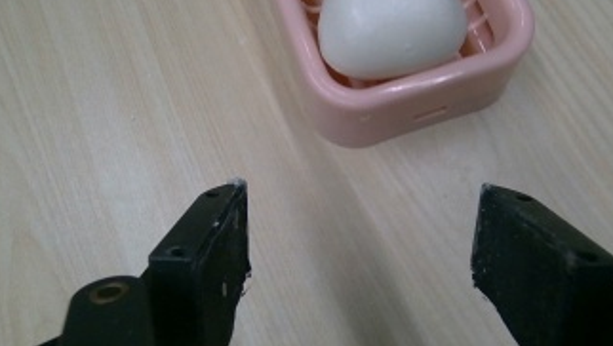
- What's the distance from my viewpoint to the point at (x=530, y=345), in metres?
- That's 0.075 m.
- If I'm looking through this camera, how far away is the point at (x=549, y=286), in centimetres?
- 7.0 cm or so.
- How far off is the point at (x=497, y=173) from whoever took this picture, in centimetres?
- 16.3 cm from the camera.
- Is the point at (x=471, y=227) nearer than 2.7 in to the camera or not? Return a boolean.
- False
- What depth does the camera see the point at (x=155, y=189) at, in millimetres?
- Depth: 173 mm.
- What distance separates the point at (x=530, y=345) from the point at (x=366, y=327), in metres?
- The distance is about 0.083 m.
